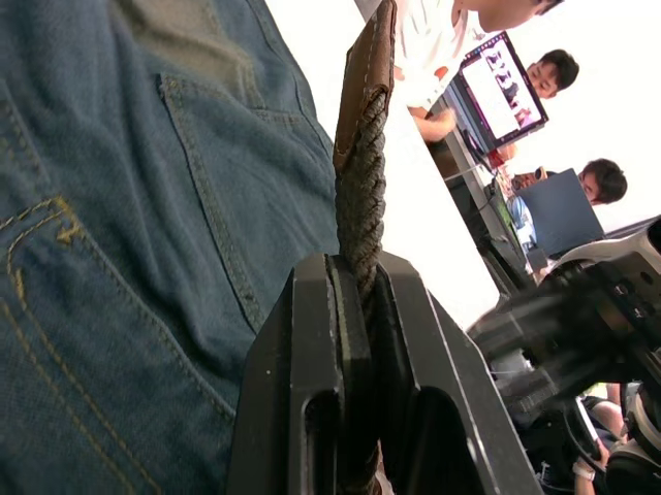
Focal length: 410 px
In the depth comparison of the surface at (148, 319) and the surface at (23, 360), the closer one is the surface at (23, 360).
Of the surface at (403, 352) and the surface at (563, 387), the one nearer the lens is the surface at (403, 352).
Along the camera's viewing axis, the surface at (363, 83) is 8.8 cm out.
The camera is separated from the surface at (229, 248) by 23.2 cm.
